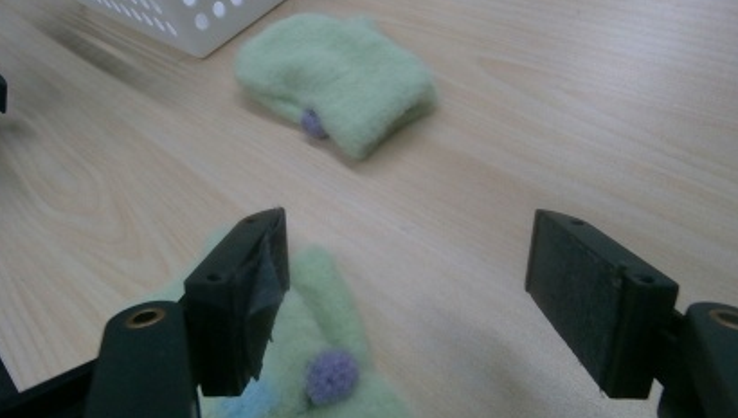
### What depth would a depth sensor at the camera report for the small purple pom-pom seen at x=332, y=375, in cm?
13.3 centimeters

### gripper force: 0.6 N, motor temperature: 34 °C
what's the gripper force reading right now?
0.6 N

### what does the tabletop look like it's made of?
it looks like wood or a wood-effect laminate.

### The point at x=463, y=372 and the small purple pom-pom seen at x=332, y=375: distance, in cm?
4.4 centimeters

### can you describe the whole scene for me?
two soft green cloth items with purple bobbles lie on a pale wood-grain surface, one further back and one partly under the left gripper finger. the black gripper fingers come in from the left and right with a gap between them. a light-coloured container with holes in it is partly visible at the top left.

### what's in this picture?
a black two-fingered gripper is open over a light wooden surface with two fuzzy green pieces of fabric on it, and part of a pale basket shows at the top.

